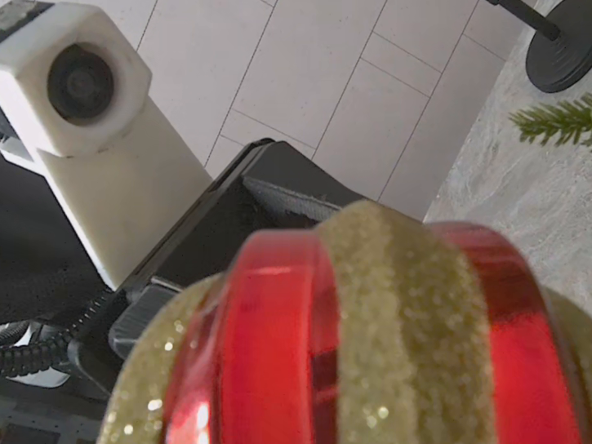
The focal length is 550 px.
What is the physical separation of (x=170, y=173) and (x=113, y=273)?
0.038 m

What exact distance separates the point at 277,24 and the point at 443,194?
31.6 cm

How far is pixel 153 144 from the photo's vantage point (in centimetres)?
20.5

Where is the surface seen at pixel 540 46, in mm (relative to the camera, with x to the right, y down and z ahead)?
(301, -200, 625)

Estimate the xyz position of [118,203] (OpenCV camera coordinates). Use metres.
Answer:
(-0.059, -0.007, 0.200)

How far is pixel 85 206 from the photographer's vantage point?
19.2 cm

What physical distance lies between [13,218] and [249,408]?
20.8cm

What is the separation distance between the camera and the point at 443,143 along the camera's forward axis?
32.02 inches

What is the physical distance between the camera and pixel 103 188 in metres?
0.194

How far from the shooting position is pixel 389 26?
0.739 meters

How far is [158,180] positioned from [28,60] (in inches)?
2.29

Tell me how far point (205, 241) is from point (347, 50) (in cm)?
59.6

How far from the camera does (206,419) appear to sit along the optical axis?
0.241ft

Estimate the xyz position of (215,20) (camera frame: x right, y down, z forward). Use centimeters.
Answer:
(-10.0, -24.5, 71.5)

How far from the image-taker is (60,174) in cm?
18.4

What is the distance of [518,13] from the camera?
0.577 meters

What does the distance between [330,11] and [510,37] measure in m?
0.277

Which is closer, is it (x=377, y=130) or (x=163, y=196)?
(x=163, y=196)

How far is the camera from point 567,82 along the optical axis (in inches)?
22.52
